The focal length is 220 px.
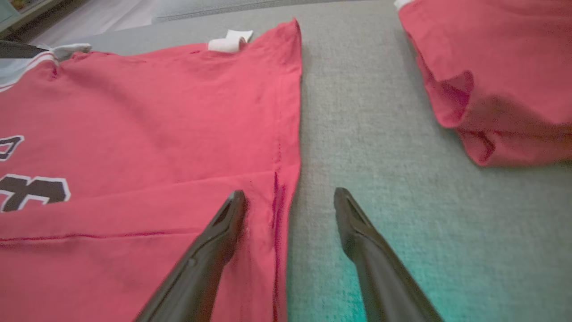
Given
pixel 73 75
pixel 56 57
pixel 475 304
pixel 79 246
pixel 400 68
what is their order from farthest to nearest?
pixel 56 57, pixel 73 75, pixel 400 68, pixel 79 246, pixel 475 304

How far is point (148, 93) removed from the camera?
160 millimetres

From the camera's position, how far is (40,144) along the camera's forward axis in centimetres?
15.3

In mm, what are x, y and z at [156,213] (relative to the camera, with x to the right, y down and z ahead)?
(-65, 17, 110)

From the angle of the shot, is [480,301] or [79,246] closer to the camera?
[480,301]

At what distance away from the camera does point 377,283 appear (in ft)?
0.206

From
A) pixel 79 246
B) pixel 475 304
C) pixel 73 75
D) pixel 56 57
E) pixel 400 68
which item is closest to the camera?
pixel 475 304

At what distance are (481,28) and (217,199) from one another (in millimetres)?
175

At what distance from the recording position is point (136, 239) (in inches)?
4.09

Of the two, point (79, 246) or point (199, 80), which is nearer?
point (79, 246)

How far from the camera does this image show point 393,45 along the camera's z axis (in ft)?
0.584

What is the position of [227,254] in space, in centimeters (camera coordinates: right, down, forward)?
(-2.3, 2.9, 8.5)

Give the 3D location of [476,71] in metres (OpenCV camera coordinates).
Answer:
(0.089, -0.050, 0.100)

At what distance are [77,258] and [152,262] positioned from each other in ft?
0.142

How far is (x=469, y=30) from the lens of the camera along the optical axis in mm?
121

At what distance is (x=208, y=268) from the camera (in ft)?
0.229

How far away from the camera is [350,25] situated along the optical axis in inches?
8.17

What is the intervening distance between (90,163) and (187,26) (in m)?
0.201

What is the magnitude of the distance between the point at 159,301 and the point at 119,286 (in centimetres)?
6.0

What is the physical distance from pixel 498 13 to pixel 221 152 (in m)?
0.183

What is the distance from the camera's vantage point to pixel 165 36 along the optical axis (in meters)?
0.238

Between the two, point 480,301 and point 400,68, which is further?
point 400,68
